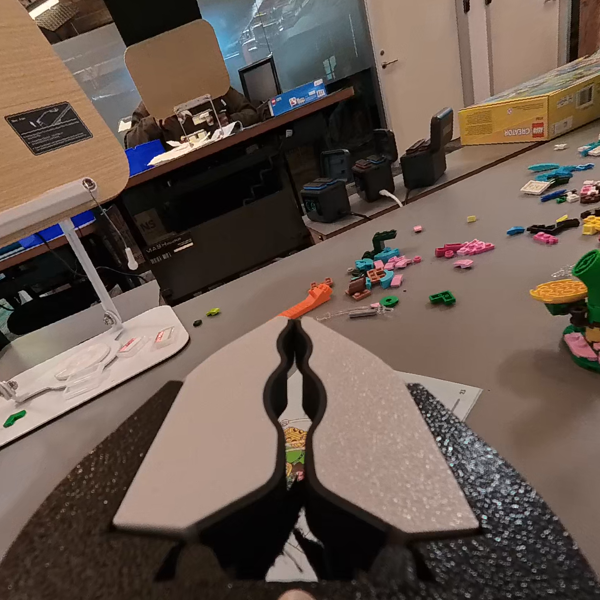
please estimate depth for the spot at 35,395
0.387 metres.
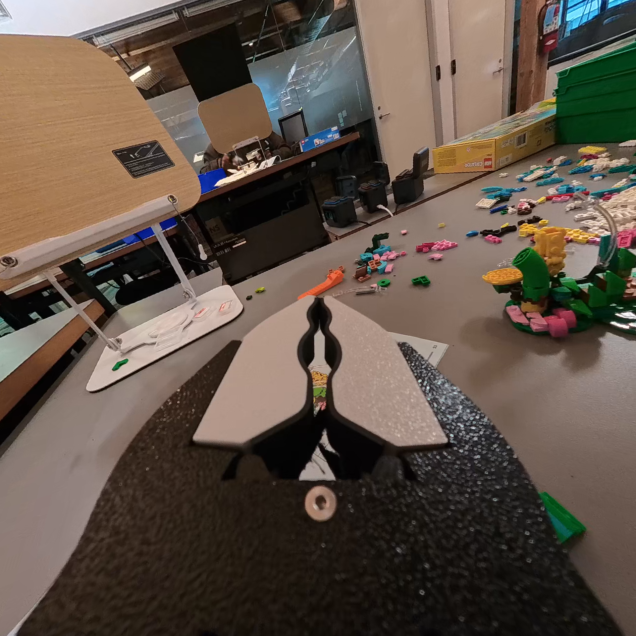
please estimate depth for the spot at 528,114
0.625 metres.
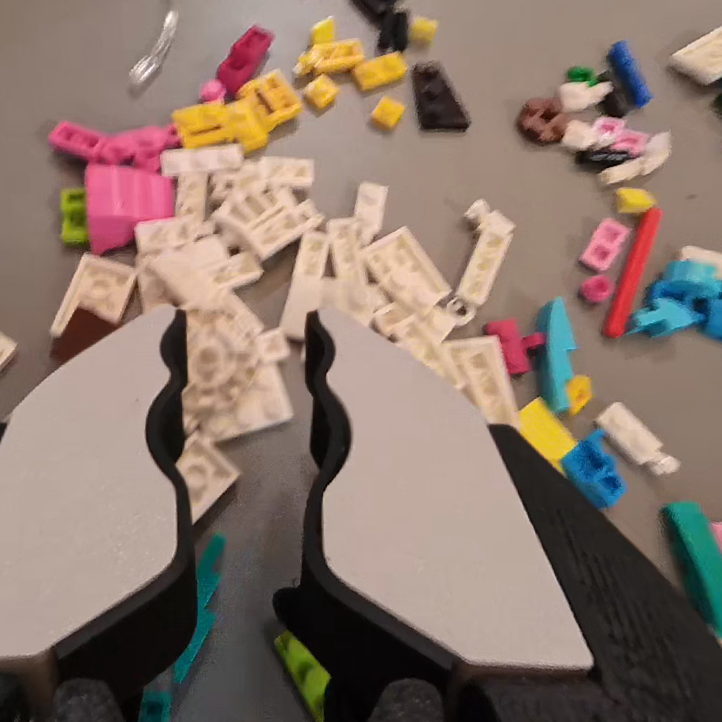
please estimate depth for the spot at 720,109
0.243 metres.
